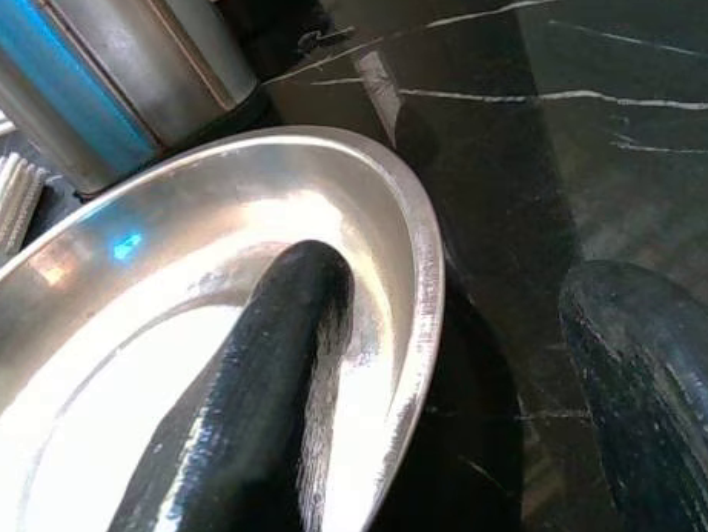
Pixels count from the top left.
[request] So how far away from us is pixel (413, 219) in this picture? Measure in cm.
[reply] Maybe 13.9 centimeters.
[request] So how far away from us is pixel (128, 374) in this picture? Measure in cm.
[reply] Maybe 20.0 centimeters.
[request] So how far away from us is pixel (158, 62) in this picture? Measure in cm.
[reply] Maybe 26.7 centimeters.
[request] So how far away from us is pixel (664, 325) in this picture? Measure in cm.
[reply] Maybe 6.9 centimeters.
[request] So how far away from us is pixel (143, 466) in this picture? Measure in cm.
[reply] Maybe 6.2 centimeters.
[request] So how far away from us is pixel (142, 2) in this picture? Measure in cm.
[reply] Maybe 25.3 centimeters.
